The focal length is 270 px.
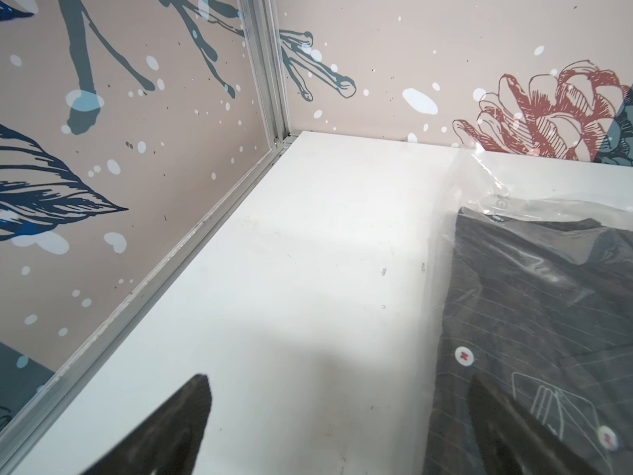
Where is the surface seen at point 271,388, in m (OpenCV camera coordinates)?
(-0.032, 0.105, 0.202)

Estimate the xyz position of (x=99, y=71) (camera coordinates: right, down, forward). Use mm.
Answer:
(-209, -151, 270)

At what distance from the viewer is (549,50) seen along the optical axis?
334 millimetres

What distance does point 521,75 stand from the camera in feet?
1.181

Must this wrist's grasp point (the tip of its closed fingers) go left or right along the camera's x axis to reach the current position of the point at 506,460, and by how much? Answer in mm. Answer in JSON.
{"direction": "right", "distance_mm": 49}

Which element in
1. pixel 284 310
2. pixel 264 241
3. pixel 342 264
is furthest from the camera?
pixel 264 241

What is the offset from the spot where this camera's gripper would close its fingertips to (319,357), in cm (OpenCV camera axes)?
(-0.4, 4.0, 11.7)

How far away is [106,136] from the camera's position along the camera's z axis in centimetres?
28.6

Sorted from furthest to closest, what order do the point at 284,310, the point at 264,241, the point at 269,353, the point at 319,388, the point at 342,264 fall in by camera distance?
the point at 264,241, the point at 342,264, the point at 284,310, the point at 269,353, the point at 319,388

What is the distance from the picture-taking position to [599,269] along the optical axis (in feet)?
0.706

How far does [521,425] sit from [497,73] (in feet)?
1.512

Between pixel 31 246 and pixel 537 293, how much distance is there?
43.5cm

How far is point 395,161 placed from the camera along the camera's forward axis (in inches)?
15.71

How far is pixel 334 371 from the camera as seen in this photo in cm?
20.4

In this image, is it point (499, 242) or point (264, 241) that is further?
point (264, 241)

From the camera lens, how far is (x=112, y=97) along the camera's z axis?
11.20 inches

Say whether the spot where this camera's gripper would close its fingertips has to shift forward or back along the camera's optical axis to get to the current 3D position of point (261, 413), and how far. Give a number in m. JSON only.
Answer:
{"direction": "forward", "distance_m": 0.096}

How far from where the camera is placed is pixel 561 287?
0.211 meters

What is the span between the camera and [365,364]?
205 millimetres

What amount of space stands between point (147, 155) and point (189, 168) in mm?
59

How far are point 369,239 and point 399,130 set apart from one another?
0.881ft

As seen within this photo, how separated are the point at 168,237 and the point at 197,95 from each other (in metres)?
0.183

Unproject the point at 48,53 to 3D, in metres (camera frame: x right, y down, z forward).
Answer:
(-0.224, -0.145, 0.238)

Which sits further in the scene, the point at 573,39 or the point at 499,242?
the point at 573,39

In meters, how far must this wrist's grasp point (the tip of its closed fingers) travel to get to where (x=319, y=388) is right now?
0.116

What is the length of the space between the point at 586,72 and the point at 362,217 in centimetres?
36.7

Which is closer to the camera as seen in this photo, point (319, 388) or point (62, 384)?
point (319, 388)
